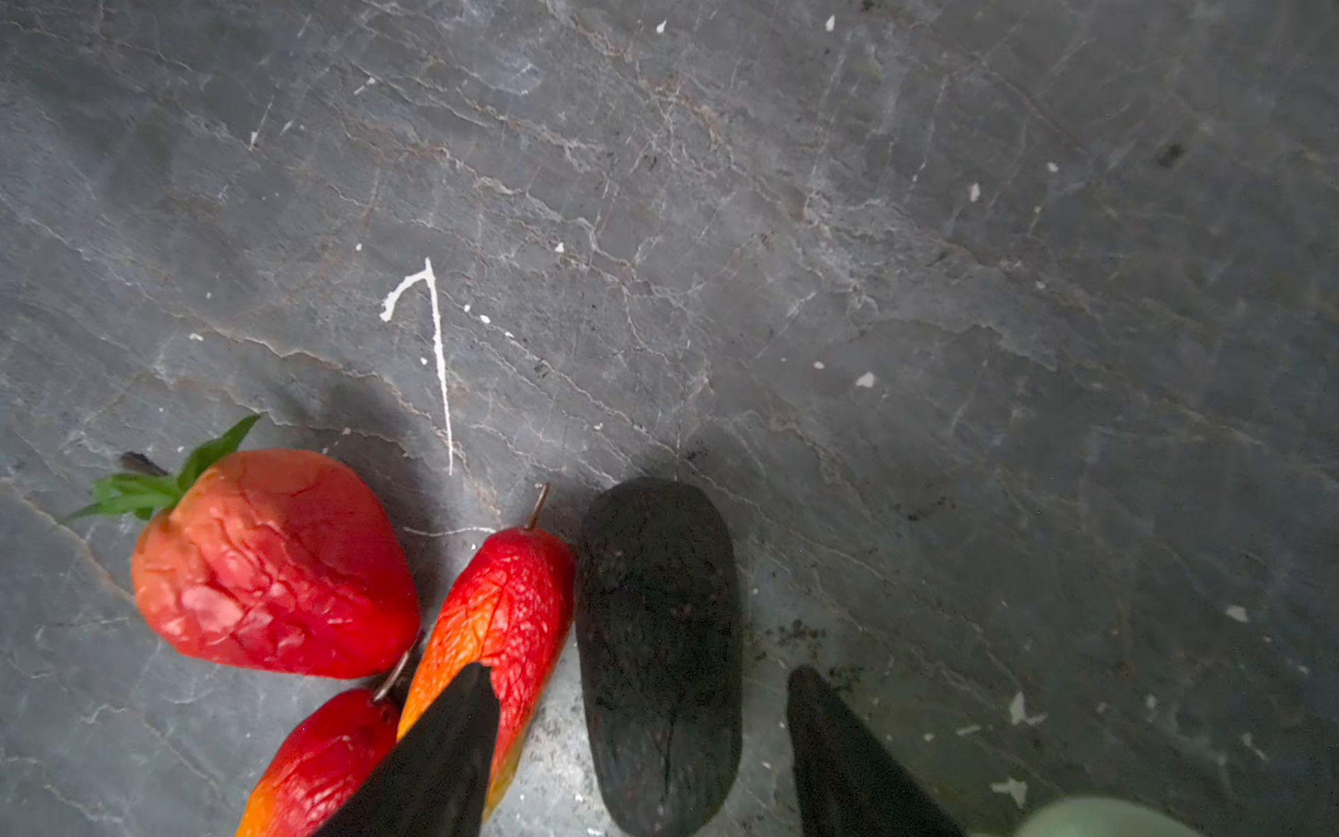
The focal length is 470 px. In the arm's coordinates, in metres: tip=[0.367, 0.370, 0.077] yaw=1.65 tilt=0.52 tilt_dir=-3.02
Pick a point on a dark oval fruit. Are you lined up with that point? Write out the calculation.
Dark oval fruit: pixel (657, 585)
Going straight down, the gripper lands at: (648, 627)
Gap right in the image ≈ 0.002 m
Gap up in the image ≈ 0.010 m
Image right, in the arm's axes = (cos(yaw), sin(yaw)) = (cos(1.65), sin(1.65)) = (-0.079, 0.997)
Image up, in the arm's axes = (-sin(yaw), cos(yaw)) = (-0.997, -0.079)
Move = gap right × image right + gap up × image up = 0.002 × (-0.079, 0.997) + 0.010 × (-0.997, -0.079) = (-0.010, 0.001) m
Target = tip + move = (0.367, 0.370) + (-0.010, 0.001) = (0.357, 0.371) m
Distance to move = √((-0.010)² + 0.001²) = 0.010 m
Lined up (within 0.02 m)? 0.010 < 0.02, so yes
